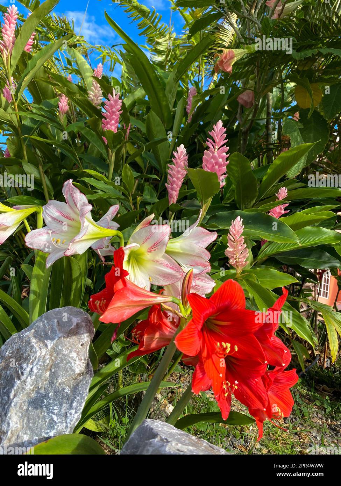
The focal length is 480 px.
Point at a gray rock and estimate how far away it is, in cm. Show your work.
Pixel: (166, 441)
Opposite edges: (129, 437), (229, 453)
Size in pixels = √((229 − 129)² + (453 − 437)²) = 101 px
Actual size ≈ 16.0 cm
Depth = focal length × actual size / size in pixels = 480 × 16.0 / 101 = 76.0 cm
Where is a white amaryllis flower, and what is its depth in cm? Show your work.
Pixel: (71, 227)
Opposite edges: (26, 241), (116, 212)
Size in pixels = √((116 − 26)² + (241 − 212)²) = 95 px
Actual size ≈ 16.6 cm
Depth = focal length × actual size / size in pixels = 480 × 16.6 / 95 = 83.9 cm
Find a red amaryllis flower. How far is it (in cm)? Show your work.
Pixel: (226, 348)
Opposite edges: (212, 295), (249, 406)
Size in pixels = √((249 − 212)² + (406 − 295)²) = 117 px
Actual size ≈ 17.7 cm
Depth = focal length × actual size / size in pixels = 480 × 17.7 / 117 = 72.6 cm
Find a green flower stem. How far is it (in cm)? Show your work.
Pixel: (154, 384)
Opposite edges: (127, 439), (185, 320)
Size in pixels = √((185 − 127)² + (439 − 320)²) = 132 px
Actual size ≈ 22.3 cm
Depth = focal length × actual size / size in pixels = 480 × 22.3 / 132 = 81.1 cm
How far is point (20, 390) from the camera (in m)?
0.815
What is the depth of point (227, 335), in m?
0.741
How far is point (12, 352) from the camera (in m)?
0.851
